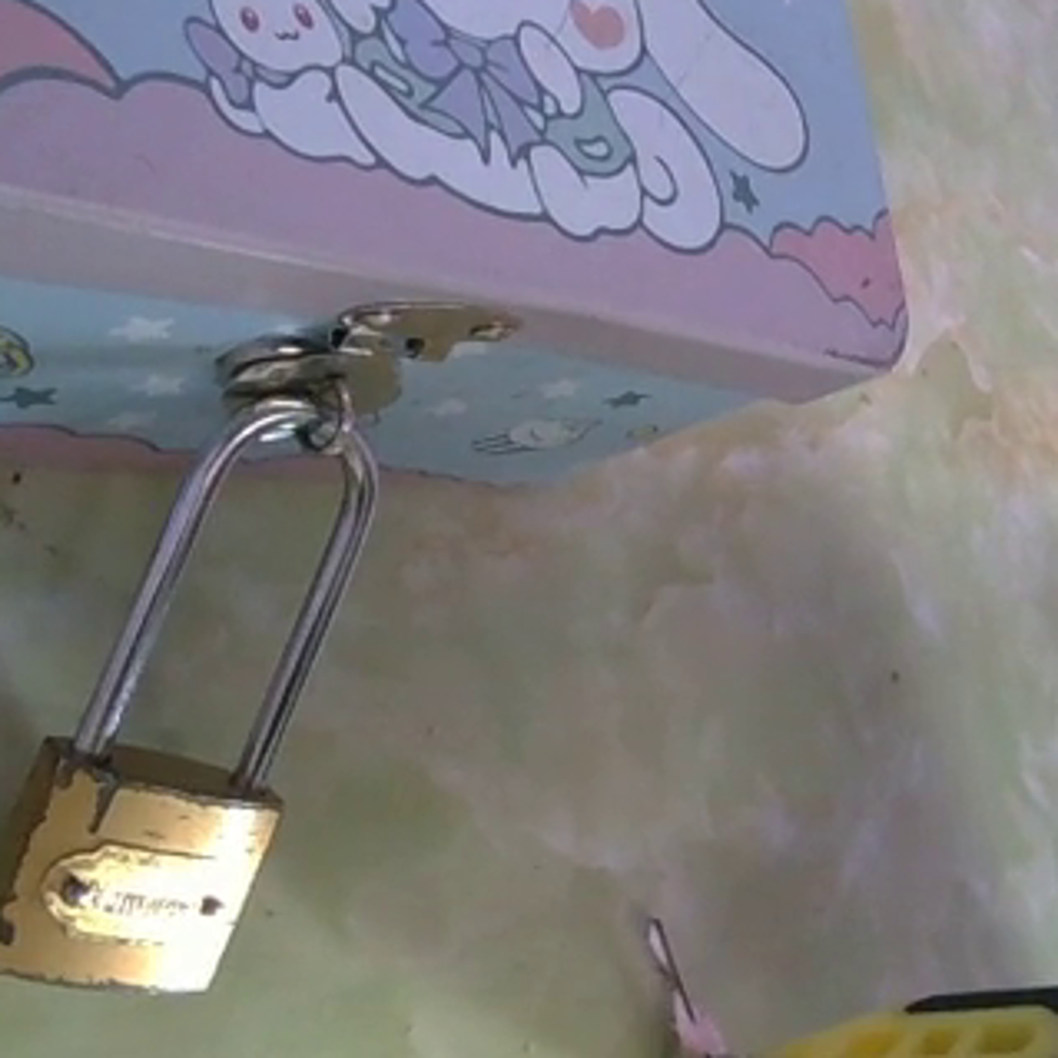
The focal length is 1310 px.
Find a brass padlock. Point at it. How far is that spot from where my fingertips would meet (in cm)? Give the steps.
Where the fingertips would meet: at (588, 960), depth ≈ 9.5 cm
Brass padlock: at (134, 850), depth ≈ 14.9 cm
Ahead = object depth - fingertip depth = 14.9 - 9.5 = 5.4 cm
Right of the fingertips ≈ -5.1 cm
Down from the fingertips ≈ 0.4 cm
Distance = √(ahead² + right² + down²) = √(5.4² + (-5.1)² + 0.4²) = 7.4 cm
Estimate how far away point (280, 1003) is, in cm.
17.8
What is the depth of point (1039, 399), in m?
0.415
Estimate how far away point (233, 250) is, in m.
0.112
